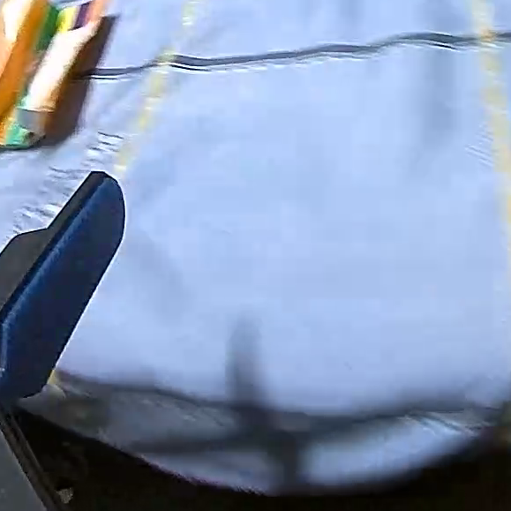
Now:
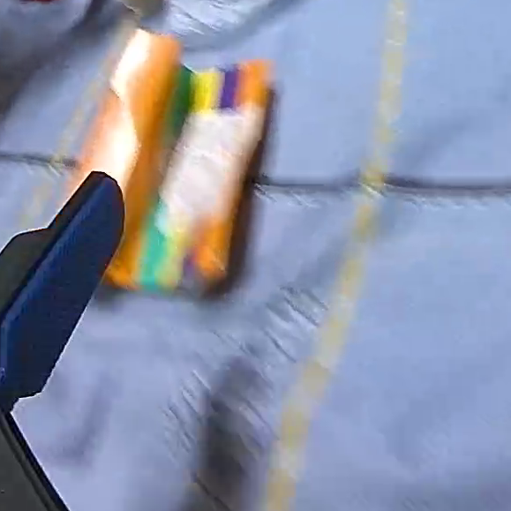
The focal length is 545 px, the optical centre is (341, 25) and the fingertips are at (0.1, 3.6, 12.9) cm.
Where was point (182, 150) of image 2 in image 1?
[44, 59]
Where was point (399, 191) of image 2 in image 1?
[185, 65]
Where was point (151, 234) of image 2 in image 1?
[18, 113]
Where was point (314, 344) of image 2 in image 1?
[112, 163]
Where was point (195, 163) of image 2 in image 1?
[50, 62]
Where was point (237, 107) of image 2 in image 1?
[84, 26]
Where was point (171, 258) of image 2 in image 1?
[28, 125]
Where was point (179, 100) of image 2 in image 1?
[47, 28]
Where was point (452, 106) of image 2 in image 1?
[236, 12]
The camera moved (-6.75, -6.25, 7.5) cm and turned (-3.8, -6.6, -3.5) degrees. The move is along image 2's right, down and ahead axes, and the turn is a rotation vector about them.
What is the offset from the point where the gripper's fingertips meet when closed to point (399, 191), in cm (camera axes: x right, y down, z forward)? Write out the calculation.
In image 1: (185, 65)
Lens distortion: small
Corrected for the turn = (185, 65) rotated by (3.8, 6.6, 3.5) degrees = (250, 21)
Shift in y = 21 - 191 = -170 px
Pixels from centre = 21 - 25 = -4 px
Depth = (focal length * move down - pixels from centre * move ahead) / shift = (545 * (-6.25) - (-4) * 7.5) / (-170) = (-3406.25 - (-30)) / (-170) = -3376.25 / (-170) = 19.9 cm
Right of the camera ≈ 2.2 cm
Down from the camera ≈ 6.3 cm
Offset = (right, down, depth) - fingertips = (2.2, 6.3, 19.9) - (0.1, 3.6, 12.9) = (2.1, 2.7, 7.0) cm
Between the fingers? no
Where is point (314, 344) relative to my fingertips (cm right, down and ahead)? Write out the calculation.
In image 1: (112, 163)
Lens distortion: too large to triangulate
Depth by eye ≈ 15.4 cm
Right of the camera ≈ -0.9 cm
Down from the camera ≈ 10.3 cm
Offset = (right, down, depth) - fingertips = (-0.9, 10.3, 15.4) - (0.1, 3.6, 12.9) = (-1.0, 6.7, 2.5) cm
Between the fingers? no
